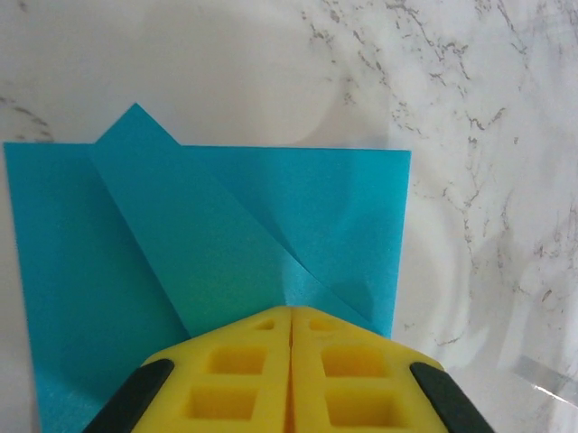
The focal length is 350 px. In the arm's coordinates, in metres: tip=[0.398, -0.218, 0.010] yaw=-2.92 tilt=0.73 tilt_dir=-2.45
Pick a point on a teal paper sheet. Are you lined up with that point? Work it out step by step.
Teal paper sheet: at (155, 241)
Spot straight below the gripper: (291, 325)
Error right in the picture ≈ -0.036 m
Error up in the picture ≈ 0.031 m
Picture right, in the arm's axes = (cos(yaw), sin(yaw)) = (cos(-2.92), sin(-2.92)) = (-0.976, -0.220)
Picture up, in the arm's axes = (-sin(yaw), cos(yaw)) = (0.220, -0.976)
Move = error right × picture right + error up × picture up = -0.036 × (-0.976, -0.220) + 0.031 × (0.220, -0.976) = (0.042, -0.022) m
Target = tip + move = (0.398, -0.218) + (0.042, -0.022) = (0.440, -0.240) m
Length of the move = √(0.042² + (-0.022)²) = 0.047 m
Lined up (within 0.02 m)? 0.047 ≥ 0.02, so no
